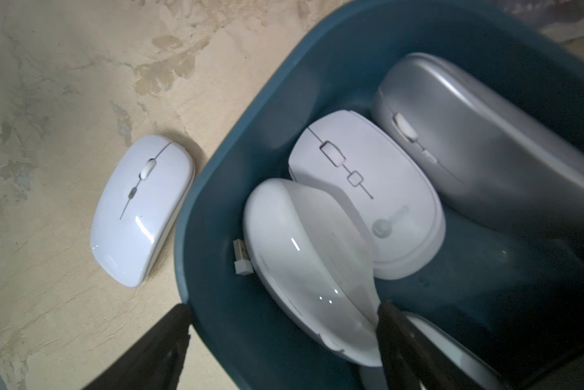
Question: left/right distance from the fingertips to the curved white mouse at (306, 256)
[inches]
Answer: 0.4in to the right

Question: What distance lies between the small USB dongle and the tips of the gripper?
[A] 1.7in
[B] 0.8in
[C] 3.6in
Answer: [A] 1.7in

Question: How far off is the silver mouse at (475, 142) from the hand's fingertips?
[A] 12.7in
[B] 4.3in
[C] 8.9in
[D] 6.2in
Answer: [B] 4.3in

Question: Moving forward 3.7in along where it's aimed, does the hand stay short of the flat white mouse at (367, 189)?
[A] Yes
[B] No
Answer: [B] No

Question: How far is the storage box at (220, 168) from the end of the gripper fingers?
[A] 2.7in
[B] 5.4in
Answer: [A] 2.7in

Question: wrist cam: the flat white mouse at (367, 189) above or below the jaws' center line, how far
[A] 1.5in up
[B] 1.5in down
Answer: [A] 1.5in up

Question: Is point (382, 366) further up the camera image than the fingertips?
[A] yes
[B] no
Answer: [B] no

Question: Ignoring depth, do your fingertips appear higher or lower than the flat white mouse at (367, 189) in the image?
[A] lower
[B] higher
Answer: [A] lower

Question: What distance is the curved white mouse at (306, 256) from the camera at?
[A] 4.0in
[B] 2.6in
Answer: [A] 4.0in

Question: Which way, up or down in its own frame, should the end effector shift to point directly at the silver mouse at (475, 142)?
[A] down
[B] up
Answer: [B] up

